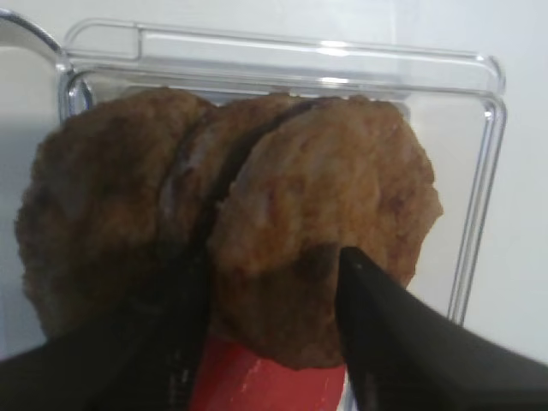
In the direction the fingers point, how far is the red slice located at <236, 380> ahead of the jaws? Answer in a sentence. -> Along where the gripper points, the separation between its tips and the red slice located at <236, 380> is 0.6 inches.
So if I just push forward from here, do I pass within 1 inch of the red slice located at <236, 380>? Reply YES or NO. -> NO.
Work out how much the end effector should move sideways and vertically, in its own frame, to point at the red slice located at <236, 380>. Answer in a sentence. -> To line the gripper up with the red slice located at <236, 380> in its own frame, it should move 0.6 inches left and 2.2 inches down.
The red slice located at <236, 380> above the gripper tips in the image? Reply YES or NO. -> NO.
